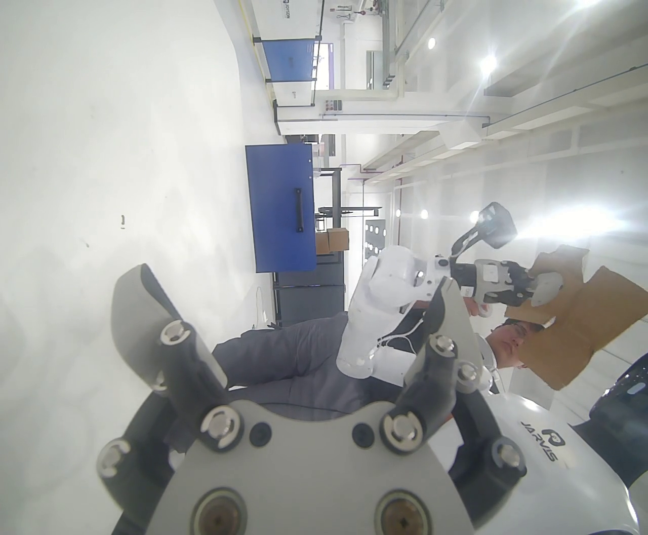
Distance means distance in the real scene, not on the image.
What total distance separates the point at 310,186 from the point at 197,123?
450 mm

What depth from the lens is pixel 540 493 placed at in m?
0.297

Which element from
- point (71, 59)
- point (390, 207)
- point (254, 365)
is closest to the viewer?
point (71, 59)

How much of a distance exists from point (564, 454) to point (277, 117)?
737.5 cm

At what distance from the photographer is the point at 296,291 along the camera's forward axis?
4.961 meters

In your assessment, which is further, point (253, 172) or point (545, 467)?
point (253, 172)

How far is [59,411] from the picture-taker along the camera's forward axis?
132 millimetres

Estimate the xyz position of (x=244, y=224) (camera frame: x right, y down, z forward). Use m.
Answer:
(-0.185, -0.114, 0.635)

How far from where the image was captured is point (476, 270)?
1.257ft

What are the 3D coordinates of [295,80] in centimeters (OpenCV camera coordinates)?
(-40.7, -395.9, 499.4)

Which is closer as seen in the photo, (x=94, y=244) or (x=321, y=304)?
(x=94, y=244)

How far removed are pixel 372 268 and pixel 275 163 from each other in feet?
1.571

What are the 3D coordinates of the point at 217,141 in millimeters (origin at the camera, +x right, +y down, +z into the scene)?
(-182, -236, 444)

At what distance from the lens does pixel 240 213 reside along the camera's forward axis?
23.48 inches

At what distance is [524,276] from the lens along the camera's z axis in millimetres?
359

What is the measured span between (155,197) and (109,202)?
0.067 metres

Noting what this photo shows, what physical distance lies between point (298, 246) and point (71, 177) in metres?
0.664

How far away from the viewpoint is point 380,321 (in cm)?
48.3

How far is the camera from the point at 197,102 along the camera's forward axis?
355 millimetres

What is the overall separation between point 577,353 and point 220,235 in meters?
0.612

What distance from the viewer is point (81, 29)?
145 millimetres

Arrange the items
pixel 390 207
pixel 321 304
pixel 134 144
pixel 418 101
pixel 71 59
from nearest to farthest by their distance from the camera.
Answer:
pixel 71 59 < pixel 134 144 < pixel 321 304 < pixel 418 101 < pixel 390 207
